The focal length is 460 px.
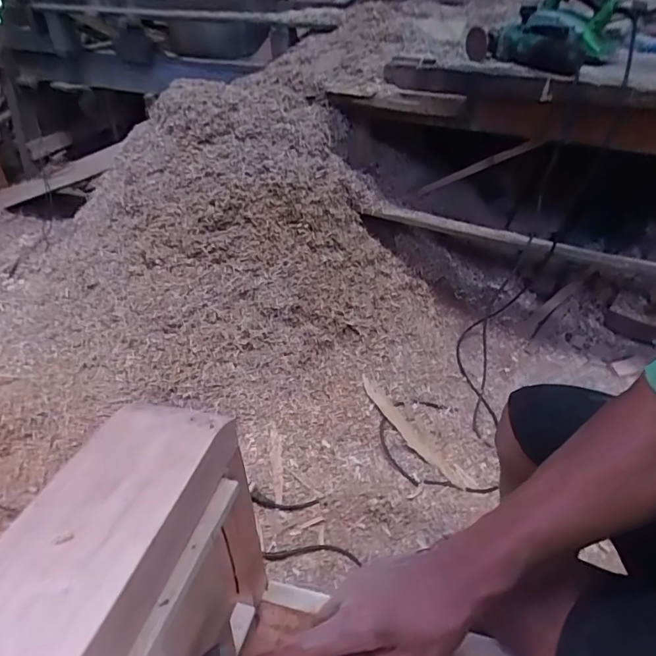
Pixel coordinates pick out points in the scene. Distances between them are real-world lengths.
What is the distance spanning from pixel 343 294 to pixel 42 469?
2.673 feet

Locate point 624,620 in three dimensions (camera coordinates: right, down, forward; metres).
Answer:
(0.274, 0.270, 0.429)

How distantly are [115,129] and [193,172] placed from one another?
1.337 meters

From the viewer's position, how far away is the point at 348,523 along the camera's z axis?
97.7cm

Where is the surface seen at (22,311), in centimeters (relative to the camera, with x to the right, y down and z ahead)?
(-95.4, -5.0, 144.6)

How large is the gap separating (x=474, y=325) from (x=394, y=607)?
1169 millimetres

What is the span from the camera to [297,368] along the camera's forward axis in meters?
1.177

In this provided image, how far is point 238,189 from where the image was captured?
3.696ft

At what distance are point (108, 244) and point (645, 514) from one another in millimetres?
1327

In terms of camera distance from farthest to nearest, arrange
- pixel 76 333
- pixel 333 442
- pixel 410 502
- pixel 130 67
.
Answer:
pixel 130 67 → pixel 76 333 → pixel 333 442 → pixel 410 502

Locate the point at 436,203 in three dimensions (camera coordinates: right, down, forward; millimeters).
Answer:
(355, -409, 1518)

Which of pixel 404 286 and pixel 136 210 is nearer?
pixel 136 210

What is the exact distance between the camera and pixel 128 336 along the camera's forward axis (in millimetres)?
1208

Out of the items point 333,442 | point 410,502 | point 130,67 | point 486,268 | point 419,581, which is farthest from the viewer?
point 130,67

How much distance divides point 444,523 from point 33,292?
1.415 meters

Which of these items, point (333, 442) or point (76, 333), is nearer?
point (333, 442)

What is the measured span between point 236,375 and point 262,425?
140 millimetres

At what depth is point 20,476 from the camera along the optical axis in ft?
3.303

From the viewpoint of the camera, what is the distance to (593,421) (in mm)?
392

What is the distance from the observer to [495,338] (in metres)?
1.390

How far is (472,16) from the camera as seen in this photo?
1.356m

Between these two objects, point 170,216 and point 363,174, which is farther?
point 363,174

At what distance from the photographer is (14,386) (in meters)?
1.166
